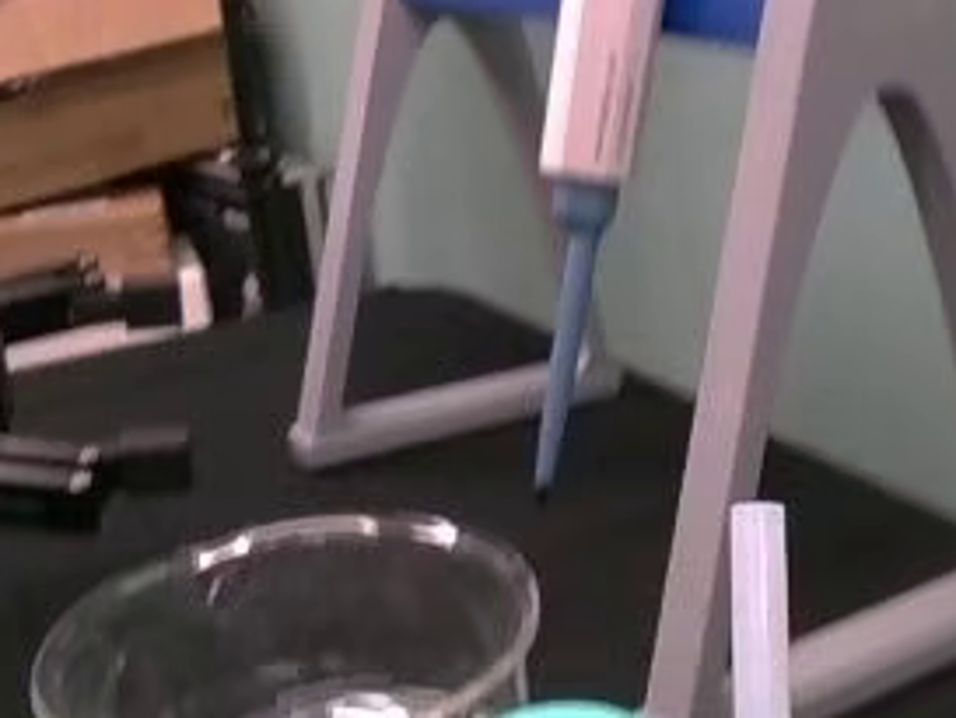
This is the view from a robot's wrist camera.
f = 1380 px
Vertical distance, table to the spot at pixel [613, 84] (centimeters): 19.1
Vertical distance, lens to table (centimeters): 25.7
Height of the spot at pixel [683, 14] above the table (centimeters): 20.9
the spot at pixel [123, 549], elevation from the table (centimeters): 0.0
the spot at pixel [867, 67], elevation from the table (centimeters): 19.8
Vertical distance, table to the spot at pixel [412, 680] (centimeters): 8.8
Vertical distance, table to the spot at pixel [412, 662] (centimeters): 9.2
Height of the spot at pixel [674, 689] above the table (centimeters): 2.5
